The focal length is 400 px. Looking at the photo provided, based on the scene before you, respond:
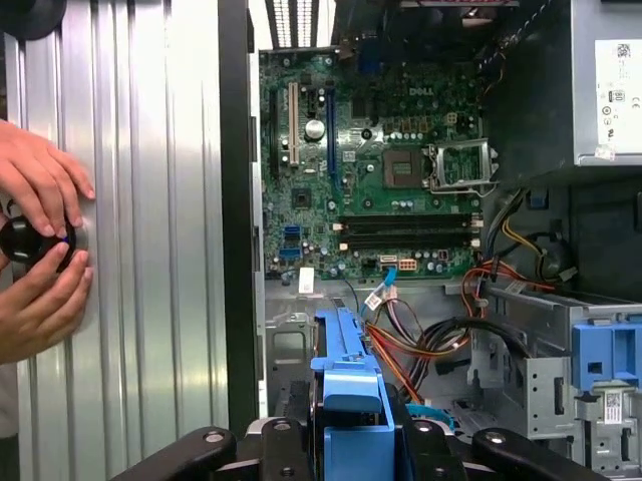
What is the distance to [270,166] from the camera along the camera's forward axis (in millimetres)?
420

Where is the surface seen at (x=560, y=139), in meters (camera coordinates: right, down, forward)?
(0.187, -0.083, 0.308)

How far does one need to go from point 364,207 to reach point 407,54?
0.156 meters

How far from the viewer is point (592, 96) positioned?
0.293 metres

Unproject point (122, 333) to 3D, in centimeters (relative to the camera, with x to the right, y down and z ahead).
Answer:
(-22.2, 9.8, 44.2)

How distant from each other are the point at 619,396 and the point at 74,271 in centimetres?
49.9

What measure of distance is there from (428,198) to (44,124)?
43.0cm

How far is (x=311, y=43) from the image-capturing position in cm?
40.3

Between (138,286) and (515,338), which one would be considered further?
(138,286)

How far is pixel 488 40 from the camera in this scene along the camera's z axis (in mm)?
340

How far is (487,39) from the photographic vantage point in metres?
0.340

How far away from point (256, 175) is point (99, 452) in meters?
0.386

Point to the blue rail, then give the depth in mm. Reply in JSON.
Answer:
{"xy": [352, 396], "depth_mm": 118}

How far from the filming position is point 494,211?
44.2 centimetres

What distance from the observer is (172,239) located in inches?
17.38

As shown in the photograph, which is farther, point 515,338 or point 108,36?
point 108,36

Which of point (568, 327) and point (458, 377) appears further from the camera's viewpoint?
point (458, 377)

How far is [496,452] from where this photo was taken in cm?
10.1
